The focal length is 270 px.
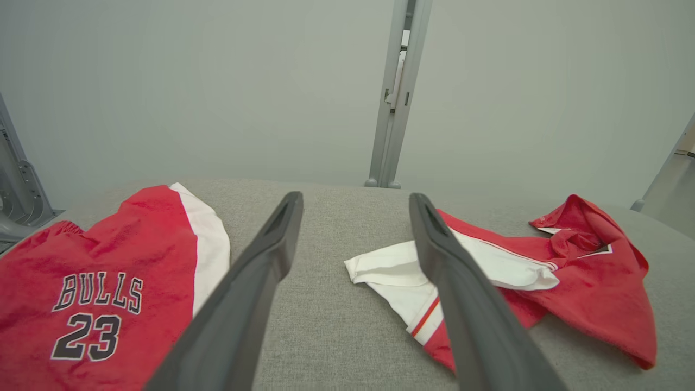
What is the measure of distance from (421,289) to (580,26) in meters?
0.821

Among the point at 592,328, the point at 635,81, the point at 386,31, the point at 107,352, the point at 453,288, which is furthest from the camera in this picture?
the point at 635,81

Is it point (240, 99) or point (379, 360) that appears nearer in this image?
point (379, 360)

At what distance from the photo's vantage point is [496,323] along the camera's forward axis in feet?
0.190

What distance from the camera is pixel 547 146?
2.591ft

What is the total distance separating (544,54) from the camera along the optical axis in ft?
2.185

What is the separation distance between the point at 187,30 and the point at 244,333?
0.755 metres

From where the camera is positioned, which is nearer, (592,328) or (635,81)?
(592,328)

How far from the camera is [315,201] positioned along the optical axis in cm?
41.1

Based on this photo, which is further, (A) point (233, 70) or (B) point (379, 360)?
(A) point (233, 70)

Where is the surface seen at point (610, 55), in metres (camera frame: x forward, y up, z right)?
(0.675, 0.354, 0.709)

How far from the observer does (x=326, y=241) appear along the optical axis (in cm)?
32.3

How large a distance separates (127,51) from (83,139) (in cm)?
29.4

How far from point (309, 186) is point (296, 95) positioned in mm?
334

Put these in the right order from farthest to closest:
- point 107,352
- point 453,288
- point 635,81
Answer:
point 635,81 → point 107,352 → point 453,288

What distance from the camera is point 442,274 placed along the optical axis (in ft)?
0.245

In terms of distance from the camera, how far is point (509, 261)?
260 millimetres

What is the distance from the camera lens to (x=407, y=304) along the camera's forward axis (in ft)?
0.764

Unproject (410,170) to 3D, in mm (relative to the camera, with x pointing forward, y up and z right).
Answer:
(803, 50, 194)

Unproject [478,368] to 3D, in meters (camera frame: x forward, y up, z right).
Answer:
(0.054, -0.038, 0.028)

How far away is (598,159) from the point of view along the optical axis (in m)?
0.828

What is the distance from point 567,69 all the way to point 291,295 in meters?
0.883

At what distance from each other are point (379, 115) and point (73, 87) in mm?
788
